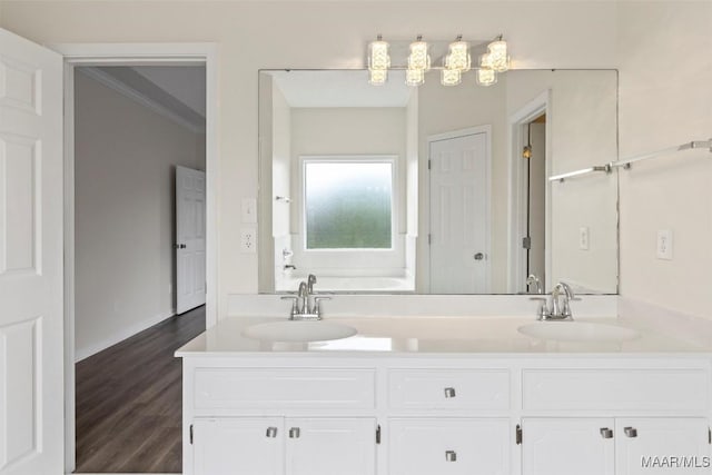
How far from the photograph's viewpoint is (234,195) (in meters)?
2.24

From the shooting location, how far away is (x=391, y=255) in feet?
7.54

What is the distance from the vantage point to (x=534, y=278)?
7.45 feet

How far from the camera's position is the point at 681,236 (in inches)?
69.6

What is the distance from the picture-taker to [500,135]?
2283 mm

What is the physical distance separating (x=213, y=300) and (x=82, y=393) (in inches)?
76.9

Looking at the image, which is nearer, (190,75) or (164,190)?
(190,75)

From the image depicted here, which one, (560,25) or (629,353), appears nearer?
(629,353)

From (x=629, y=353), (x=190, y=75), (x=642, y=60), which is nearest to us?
(x=629, y=353)

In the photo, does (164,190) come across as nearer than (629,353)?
No

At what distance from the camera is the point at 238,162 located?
7.34ft

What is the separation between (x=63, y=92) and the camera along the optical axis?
2.27 metres

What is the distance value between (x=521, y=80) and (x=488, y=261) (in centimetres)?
84

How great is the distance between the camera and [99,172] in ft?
15.1

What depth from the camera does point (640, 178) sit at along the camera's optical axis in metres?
2.05

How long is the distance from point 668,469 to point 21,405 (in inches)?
95.1

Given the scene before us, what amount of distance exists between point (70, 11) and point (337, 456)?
220 cm

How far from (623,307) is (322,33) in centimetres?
182

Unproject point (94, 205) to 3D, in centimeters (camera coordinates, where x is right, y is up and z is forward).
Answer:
(-240, 30, 451)

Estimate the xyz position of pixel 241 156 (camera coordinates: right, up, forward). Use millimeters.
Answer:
(-518, 369, 2236)

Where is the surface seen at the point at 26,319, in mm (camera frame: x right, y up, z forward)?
(-1343, -335, 2006)

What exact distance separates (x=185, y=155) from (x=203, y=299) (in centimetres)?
210

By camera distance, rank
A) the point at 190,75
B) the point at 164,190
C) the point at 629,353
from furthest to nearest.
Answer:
the point at 164,190
the point at 190,75
the point at 629,353
